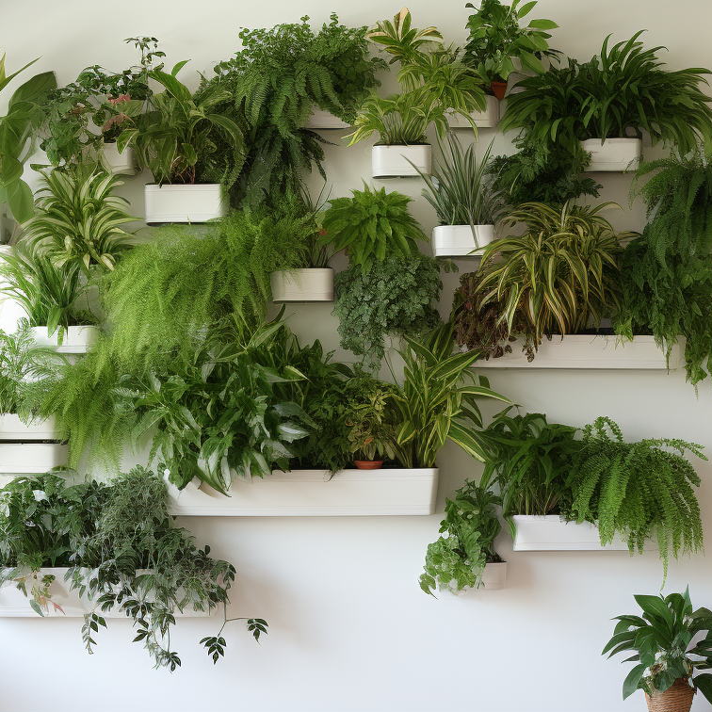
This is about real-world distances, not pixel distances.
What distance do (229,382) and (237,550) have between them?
78 cm

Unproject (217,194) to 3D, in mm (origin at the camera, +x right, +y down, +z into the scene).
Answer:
(-566, -658, 3107)

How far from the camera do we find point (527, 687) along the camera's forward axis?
3.31 m

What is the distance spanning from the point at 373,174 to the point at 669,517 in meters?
1.78

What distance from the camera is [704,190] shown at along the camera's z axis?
10.0ft

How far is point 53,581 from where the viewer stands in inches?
121

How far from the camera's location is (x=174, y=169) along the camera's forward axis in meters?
3.13

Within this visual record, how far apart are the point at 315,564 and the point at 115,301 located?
1.37 metres

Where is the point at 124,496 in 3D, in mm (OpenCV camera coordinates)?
(-916, 557, 3040)

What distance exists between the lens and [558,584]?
10.9 feet

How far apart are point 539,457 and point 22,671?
7.61ft

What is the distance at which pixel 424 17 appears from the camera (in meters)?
3.32

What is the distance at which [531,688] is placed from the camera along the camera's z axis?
3.32m

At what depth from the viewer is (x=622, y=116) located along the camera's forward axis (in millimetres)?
3206

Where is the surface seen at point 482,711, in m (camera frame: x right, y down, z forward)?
(0.52, 1.48, 3.30)

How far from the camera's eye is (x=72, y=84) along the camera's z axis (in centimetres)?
311

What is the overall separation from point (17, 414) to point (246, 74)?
5.42 feet

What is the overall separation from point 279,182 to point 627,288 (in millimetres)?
1469
